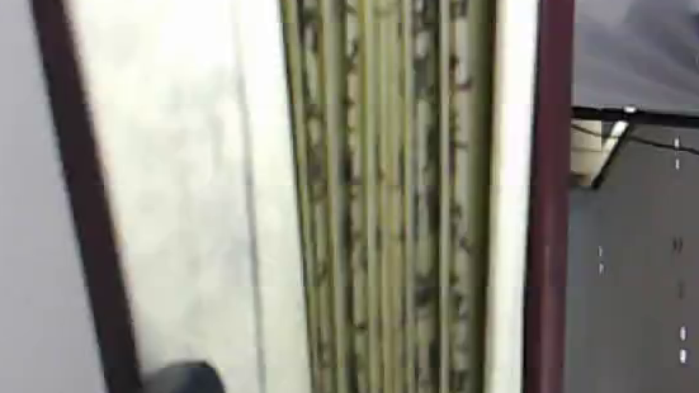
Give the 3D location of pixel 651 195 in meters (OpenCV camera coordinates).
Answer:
(1.379, -0.002, 5.121)

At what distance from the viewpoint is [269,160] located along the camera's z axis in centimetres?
13.9

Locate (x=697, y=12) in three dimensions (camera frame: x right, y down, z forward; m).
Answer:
(0.666, -0.355, 2.137)

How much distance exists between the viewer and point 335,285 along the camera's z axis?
0.151 metres

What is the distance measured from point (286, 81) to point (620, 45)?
7.032 feet

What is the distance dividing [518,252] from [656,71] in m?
2.226

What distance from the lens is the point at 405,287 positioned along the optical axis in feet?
0.490

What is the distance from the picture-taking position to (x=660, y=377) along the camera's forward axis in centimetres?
485.1

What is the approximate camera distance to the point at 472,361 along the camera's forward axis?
153 millimetres

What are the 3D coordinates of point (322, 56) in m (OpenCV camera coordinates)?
(-0.003, -0.017, 0.139)

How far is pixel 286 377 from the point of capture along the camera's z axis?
0.488 ft

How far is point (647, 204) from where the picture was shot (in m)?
5.119

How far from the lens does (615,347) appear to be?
4928 mm

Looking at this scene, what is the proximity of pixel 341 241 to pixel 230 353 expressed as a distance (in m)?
0.022

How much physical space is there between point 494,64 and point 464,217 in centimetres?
2.0

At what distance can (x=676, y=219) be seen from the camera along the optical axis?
16.566ft

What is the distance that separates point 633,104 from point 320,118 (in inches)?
91.44

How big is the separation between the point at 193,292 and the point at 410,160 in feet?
0.106
